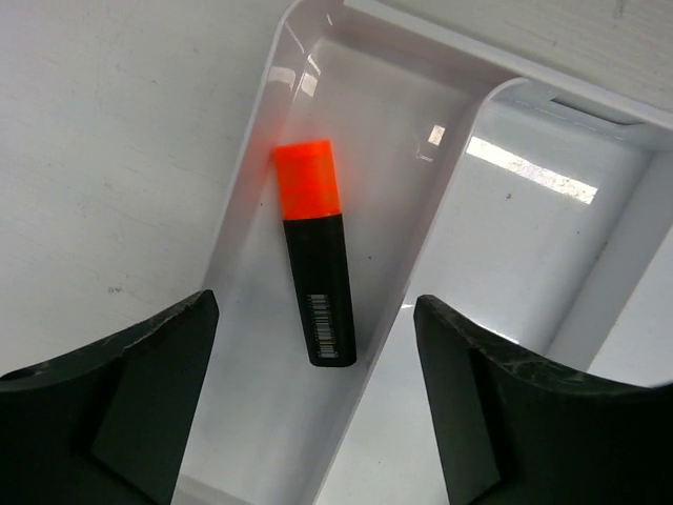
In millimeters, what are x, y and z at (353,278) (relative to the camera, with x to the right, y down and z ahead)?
(12, 10, 198)

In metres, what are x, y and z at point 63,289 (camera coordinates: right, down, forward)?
(-0.146, 0.018, 0.225)

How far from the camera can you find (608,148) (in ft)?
0.56

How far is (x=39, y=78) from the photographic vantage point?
201 millimetres

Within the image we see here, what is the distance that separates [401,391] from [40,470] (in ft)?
0.55

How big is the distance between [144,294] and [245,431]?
93mm

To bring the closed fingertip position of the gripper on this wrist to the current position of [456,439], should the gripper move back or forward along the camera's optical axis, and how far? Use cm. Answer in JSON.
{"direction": "back", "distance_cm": 4.7}

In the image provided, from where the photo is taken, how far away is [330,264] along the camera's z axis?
18.1 cm

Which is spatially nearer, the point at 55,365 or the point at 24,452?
the point at 24,452

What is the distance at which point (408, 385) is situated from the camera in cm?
20.6

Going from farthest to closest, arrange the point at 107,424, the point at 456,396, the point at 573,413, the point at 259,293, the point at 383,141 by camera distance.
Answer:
the point at 259,293 → the point at 383,141 → the point at 456,396 → the point at 107,424 → the point at 573,413

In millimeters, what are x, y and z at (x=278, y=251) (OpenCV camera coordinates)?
(-25, -2, 202)

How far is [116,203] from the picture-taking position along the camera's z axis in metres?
0.21

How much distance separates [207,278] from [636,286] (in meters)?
0.18

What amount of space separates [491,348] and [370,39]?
136 millimetres

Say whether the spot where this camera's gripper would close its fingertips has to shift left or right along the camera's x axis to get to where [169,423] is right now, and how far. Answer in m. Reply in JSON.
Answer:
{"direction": "left", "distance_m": 0.037}

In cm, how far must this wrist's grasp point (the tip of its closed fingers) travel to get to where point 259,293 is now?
6.6

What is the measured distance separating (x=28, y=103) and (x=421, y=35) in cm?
19.3

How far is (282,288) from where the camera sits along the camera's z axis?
0.676 feet

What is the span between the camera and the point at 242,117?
19.1 centimetres

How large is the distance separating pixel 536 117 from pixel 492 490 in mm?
149

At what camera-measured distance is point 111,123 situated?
20.0 cm

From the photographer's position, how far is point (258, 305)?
21.0 centimetres

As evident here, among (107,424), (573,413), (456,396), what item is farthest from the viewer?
(456,396)

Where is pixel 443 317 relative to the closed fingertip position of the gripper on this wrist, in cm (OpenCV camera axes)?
(3.8, 0.0, -3.3)

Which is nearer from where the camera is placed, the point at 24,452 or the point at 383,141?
the point at 24,452

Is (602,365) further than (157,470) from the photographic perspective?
Yes
